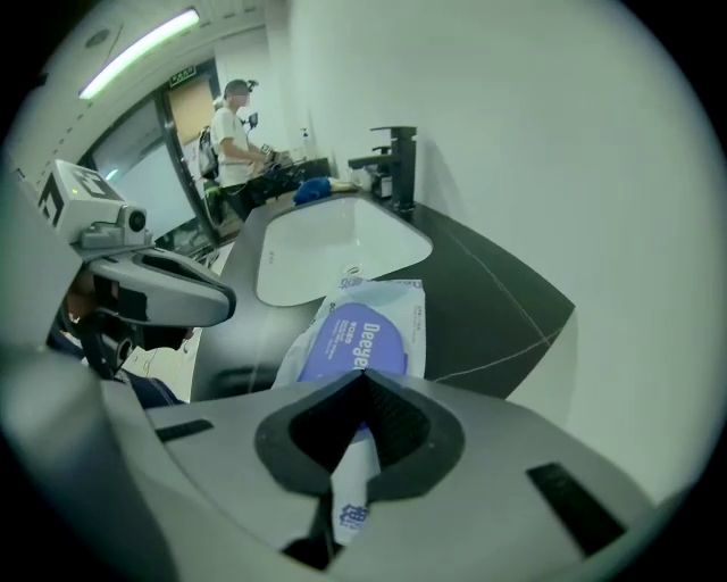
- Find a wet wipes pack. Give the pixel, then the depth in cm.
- [365, 323], 14.0 cm
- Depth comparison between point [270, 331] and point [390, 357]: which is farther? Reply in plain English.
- Point [270, 331] is deeper.
